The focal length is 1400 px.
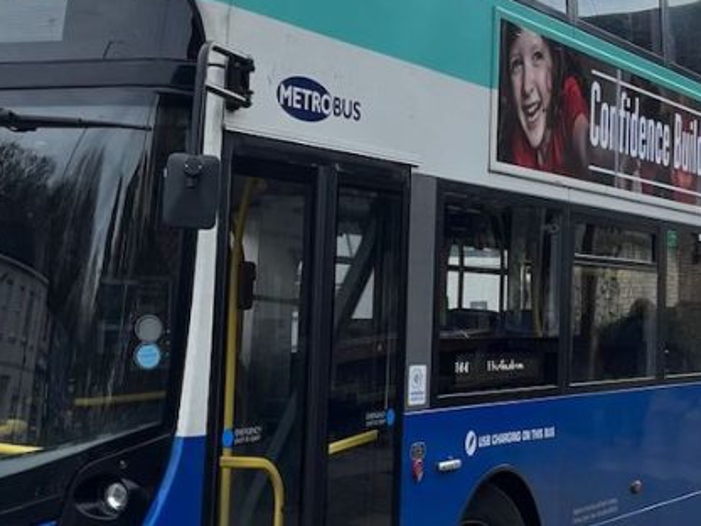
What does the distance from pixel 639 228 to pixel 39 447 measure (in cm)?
453

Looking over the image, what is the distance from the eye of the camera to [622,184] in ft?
25.5

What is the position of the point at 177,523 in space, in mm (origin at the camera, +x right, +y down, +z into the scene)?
(-550, 829, 4523)

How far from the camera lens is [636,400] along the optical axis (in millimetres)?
8108

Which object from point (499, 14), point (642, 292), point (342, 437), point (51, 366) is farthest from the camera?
point (642, 292)

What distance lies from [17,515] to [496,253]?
9.40ft

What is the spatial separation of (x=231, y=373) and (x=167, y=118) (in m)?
0.94

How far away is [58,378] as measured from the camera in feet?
14.8

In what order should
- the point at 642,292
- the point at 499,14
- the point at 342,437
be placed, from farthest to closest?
1. the point at 642,292
2. the point at 499,14
3. the point at 342,437

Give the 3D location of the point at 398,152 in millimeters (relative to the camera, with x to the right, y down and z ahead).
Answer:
(200, -459, 5804)

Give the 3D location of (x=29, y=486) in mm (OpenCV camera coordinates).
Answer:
(-1007, 699, 4453)

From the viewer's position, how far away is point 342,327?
5527 millimetres

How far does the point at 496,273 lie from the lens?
6.60 m

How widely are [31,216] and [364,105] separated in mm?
1528

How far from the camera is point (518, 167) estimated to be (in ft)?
22.1

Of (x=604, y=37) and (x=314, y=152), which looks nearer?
(x=314, y=152)

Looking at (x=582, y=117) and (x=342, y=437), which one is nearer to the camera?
(x=342, y=437)

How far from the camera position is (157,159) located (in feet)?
15.1

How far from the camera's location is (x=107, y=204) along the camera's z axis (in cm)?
458

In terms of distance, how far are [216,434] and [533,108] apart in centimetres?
293

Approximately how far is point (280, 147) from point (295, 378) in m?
0.88

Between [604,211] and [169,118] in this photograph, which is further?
[604,211]

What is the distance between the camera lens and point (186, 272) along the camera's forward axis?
4598 millimetres
